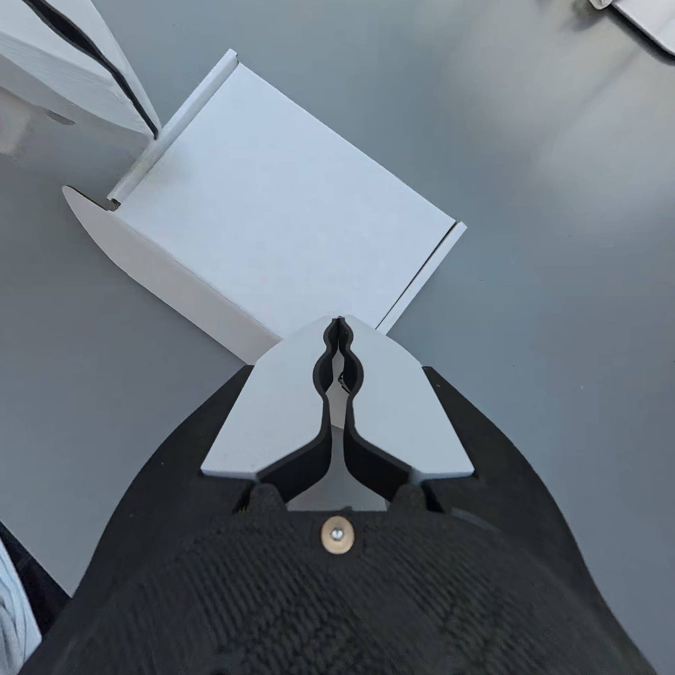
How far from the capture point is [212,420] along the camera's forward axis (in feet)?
0.250

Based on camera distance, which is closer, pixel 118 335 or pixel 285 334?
pixel 285 334

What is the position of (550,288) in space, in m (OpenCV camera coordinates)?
(0.154, -0.035, 0.205)

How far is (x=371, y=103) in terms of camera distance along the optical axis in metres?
0.209

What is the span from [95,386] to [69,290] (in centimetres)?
6.8

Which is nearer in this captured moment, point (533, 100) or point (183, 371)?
point (183, 371)

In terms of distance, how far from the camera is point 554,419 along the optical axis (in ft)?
0.651

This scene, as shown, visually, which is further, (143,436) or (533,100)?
(533,100)

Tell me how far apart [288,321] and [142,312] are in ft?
0.395

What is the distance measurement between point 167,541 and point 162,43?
31.0cm

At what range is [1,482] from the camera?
0.184 meters

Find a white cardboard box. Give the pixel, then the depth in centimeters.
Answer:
(277, 225), 14.6 centimeters

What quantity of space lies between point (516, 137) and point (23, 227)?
357 mm

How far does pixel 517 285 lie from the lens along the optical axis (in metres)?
0.204

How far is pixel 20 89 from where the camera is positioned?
96 millimetres

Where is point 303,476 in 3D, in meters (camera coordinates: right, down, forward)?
(-0.009, 0.035, 0.071)

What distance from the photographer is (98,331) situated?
0.630 ft

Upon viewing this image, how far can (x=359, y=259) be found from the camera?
0.146m

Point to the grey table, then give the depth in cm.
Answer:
(547, 255), 20.6 cm
